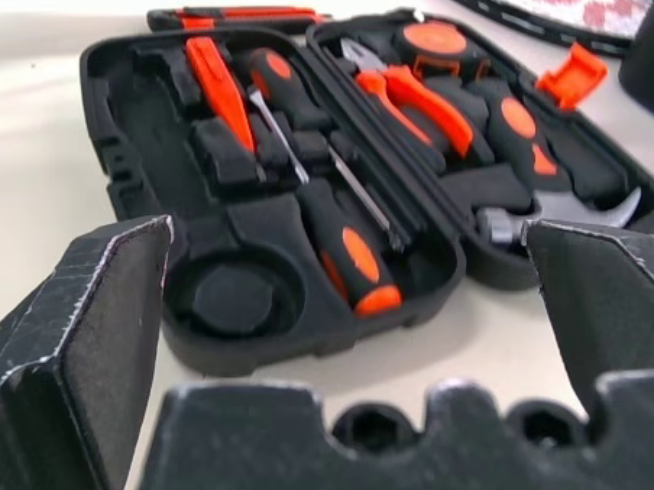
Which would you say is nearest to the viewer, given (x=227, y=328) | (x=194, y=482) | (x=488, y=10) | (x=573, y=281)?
(x=194, y=482)

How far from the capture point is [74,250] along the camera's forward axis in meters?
0.075

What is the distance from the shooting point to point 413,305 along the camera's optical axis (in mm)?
232

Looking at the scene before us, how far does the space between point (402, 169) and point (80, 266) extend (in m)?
0.241

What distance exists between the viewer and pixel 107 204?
0.287 metres

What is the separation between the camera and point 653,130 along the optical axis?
43.6cm

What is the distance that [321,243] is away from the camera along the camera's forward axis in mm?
262

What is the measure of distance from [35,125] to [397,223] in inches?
8.40

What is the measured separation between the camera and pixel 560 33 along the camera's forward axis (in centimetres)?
50.6

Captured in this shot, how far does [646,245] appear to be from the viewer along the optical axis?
0.077 metres

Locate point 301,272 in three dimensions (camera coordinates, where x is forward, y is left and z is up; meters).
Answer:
(0.244, 0.011, -0.011)

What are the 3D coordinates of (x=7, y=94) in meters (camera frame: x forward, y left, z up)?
(0.338, 0.193, 0.091)

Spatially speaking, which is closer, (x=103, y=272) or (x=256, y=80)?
(x=103, y=272)

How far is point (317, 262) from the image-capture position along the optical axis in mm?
250

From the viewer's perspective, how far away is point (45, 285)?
0.068 metres

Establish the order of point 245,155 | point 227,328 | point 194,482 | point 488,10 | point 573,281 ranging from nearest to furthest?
1. point 194,482
2. point 573,281
3. point 227,328
4. point 245,155
5. point 488,10

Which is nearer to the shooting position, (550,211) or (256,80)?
(550,211)

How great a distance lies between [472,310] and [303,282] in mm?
88

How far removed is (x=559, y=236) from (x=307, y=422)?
61 mm

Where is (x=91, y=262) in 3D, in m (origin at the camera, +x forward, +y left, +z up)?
(0.072, 0.030, -0.002)

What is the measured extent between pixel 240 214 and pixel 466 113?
167mm

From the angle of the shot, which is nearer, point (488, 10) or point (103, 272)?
point (103, 272)

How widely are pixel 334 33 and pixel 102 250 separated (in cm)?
37.0
